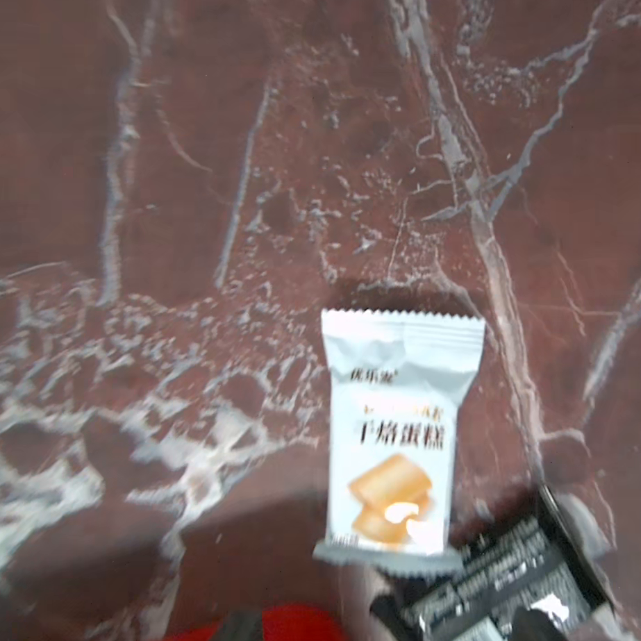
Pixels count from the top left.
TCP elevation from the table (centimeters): 9
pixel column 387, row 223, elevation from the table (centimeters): 0
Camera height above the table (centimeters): 17
